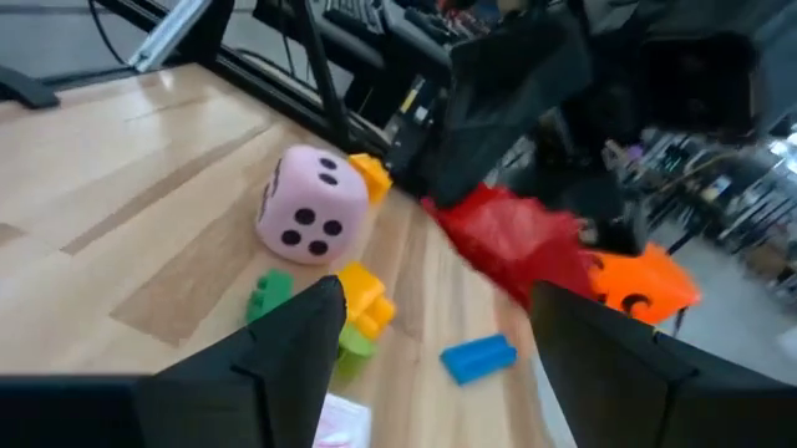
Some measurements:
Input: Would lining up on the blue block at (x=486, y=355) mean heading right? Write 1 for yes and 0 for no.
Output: 1
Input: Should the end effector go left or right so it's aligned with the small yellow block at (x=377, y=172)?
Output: Hmm, left.
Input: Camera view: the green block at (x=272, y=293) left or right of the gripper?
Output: I'm going with left.
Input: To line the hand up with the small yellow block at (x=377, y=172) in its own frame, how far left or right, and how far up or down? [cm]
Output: Aligning the claw with the small yellow block at (x=377, y=172) in the gripper's own frame takes 3.9 cm to the left and 6.7 cm down.
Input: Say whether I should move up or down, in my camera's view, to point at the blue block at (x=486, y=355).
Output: Shift down, then it points at the blue block at (x=486, y=355).
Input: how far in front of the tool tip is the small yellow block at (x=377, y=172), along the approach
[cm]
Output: 42.9 cm.
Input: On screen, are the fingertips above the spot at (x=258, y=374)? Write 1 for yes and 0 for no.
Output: 1.
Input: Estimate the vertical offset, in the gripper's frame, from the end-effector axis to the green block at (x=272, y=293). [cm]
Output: The up/down move of the end effector in its own frame that lines it up with the green block at (x=272, y=293) is 8.7 cm down.
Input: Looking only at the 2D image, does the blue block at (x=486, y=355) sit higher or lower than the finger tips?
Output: The blue block at (x=486, y=355) is lower in the 2D image.
